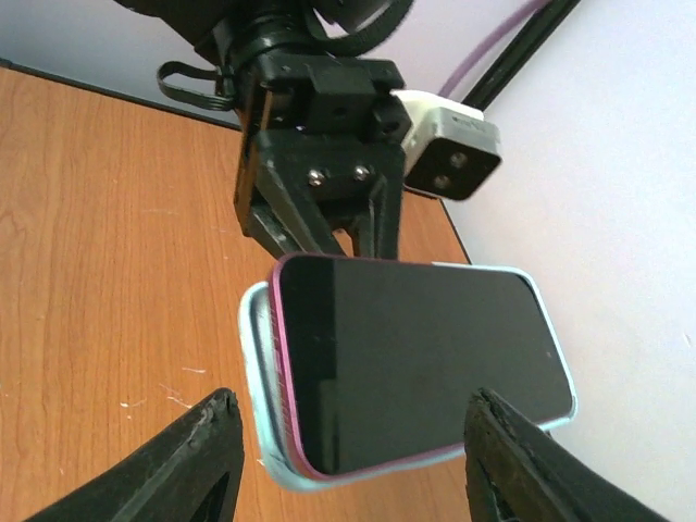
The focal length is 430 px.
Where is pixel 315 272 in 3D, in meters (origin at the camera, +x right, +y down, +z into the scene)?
(-0.011, 0.005, 0.145)

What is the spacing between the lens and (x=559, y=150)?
23.57 inches

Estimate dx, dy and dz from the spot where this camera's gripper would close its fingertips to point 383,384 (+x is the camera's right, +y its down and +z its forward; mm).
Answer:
(10, 9, 46)

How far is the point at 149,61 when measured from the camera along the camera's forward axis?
558 millimetres

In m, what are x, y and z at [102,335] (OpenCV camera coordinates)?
(-0.199, 0.062, 0.343)

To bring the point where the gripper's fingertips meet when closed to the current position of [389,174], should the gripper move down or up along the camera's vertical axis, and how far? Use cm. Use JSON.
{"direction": "up", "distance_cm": 7.0}

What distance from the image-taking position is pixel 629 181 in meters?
0.52

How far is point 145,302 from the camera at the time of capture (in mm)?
377

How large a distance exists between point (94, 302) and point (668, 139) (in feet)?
2.04

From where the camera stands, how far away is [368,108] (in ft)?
0.58

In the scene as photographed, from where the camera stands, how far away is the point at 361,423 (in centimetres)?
13.2

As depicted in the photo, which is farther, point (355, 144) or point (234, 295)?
point (234, 295)

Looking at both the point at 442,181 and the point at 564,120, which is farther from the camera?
the point at 564,120

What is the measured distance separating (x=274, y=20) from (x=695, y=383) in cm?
52.6

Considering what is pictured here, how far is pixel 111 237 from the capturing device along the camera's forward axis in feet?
1.30

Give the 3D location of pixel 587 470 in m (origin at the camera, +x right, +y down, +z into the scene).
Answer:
(0.035, 0.030, 0.060)

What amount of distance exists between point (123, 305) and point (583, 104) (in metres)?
0.61

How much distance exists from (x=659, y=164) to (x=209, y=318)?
20.74 inches

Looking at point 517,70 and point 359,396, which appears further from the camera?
point 517,70

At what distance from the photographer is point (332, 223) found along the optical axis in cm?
20.6

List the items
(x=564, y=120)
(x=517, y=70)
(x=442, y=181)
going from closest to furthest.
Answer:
(x=442, y=181)
(x=564, y=120)
(x=517, y=70)

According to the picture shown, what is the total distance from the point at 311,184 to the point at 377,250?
0.129ft

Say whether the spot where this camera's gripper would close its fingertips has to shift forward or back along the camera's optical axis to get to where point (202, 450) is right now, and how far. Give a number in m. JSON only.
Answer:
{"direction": "back", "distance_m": 0.023}

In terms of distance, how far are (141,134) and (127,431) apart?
0.33 m

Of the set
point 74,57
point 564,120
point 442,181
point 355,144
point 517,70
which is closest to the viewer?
point 355,144

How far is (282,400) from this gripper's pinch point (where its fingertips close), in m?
0.04

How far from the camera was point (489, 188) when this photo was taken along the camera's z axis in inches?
27.44
